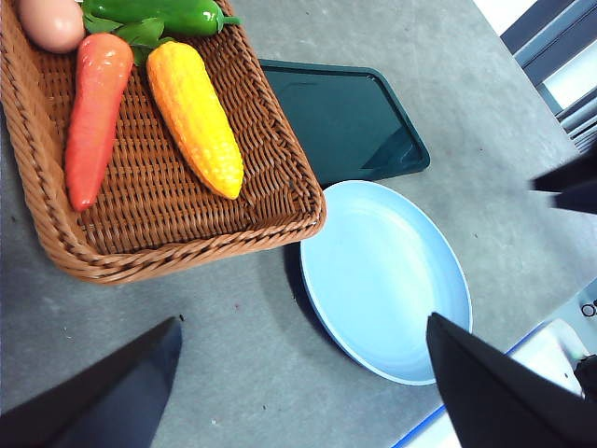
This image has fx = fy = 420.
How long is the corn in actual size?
approximately 133 mm
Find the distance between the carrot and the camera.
approximately 307 mm
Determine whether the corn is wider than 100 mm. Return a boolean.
false
